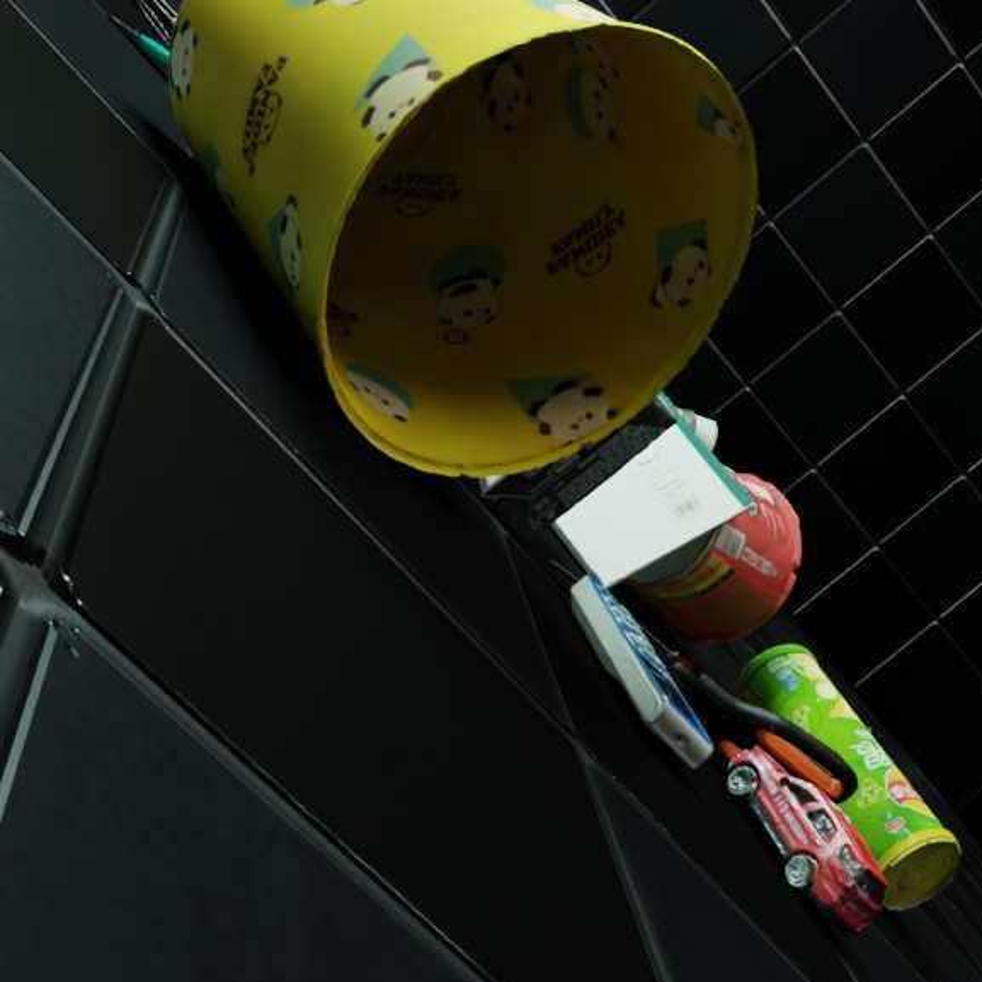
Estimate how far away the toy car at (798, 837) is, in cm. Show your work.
Opposite edges: (730, 746), (858, 933)
True size parallel to the image plane ≈ 12.6 cm
Size in pixels = sqrt((858 - 730)^2 + (933 - 746)^2) = 227 px
Focal length ≈ 1560 px
Distance from the camera = focal length * true size / size in pixels = 1560 * 12.6 / 227 = 86.6 cm
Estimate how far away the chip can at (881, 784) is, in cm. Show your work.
Opposite edges: (768, 648), (934, 895)
True size parallel to the image plane ≈ 22.4 cm
Size in pixels = sqrt((934 - 768)^2 + (895 - 648)^2) = 298 px
Distance from the camera = focal length * true size / size in pixels = 1560 * 22.4 / 298 = 117.3 cm
